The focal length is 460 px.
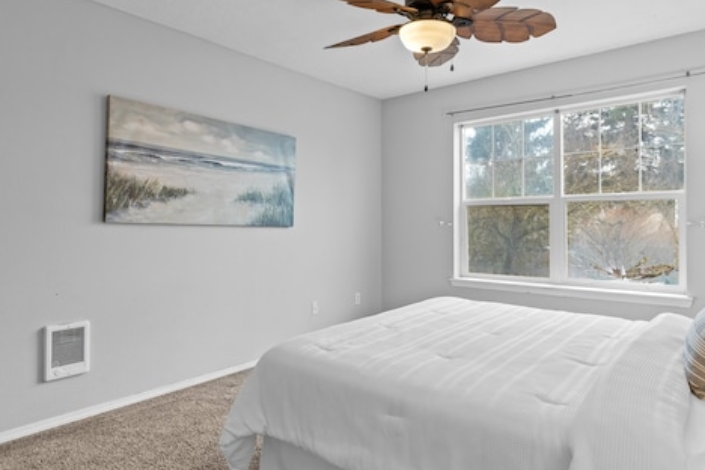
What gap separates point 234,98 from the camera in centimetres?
356

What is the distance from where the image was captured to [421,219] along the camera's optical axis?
15.1 feet

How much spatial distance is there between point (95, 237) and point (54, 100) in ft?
2.69

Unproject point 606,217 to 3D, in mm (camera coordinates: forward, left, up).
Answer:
(3641, -2019, 136)

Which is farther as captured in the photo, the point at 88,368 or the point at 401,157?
the point at 401,157

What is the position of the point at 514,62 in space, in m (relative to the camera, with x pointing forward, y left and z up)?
(3.75, -1.32, 1.40)

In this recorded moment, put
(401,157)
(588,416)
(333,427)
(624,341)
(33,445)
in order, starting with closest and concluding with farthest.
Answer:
(588,416), (333,427), (624,341), (33,445), (401,157)

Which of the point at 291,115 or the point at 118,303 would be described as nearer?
the point at 118,303

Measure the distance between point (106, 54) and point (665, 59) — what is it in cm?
378

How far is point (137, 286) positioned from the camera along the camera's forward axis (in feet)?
9.98

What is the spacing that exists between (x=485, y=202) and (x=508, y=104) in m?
0.88

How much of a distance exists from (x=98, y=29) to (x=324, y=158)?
202 cm

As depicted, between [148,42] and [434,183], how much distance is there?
270 centimetres

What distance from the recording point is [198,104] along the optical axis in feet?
10.9

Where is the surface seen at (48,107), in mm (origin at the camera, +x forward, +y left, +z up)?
(2648, 1728, 723)

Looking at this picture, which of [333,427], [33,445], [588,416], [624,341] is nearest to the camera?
[588,416]

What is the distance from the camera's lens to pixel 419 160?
4.63 m

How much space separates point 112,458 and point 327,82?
339cm

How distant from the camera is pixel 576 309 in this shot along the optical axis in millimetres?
3651

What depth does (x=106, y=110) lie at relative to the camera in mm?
2875

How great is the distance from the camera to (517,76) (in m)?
3.96

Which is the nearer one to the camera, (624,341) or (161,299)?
(624,341)

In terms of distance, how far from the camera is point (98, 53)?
9.34 ft
